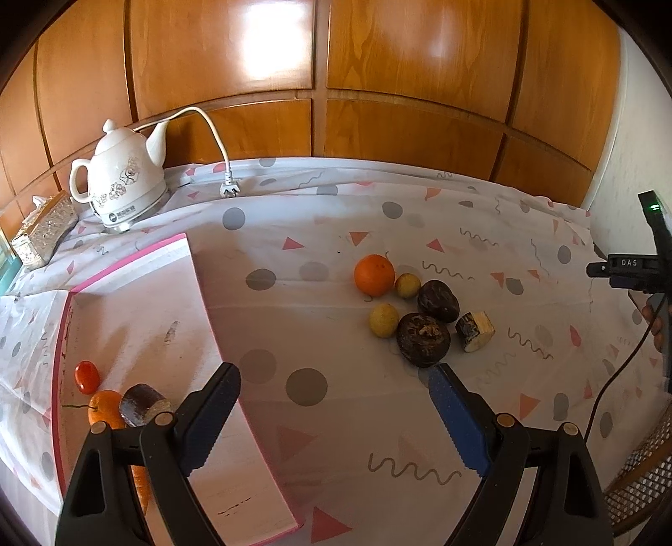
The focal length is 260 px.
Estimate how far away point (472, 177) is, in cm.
45.6
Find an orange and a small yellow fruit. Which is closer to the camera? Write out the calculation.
Orange: at (374, 271), depth ≈ 23.0 cm
Small yellow fruit: at (383, 319), depth ≈ 20.8 cm
Compare the depths: 20.8 < 23.0
Closer: small yellow fruit
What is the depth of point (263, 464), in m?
0.14
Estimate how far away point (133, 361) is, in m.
0.17
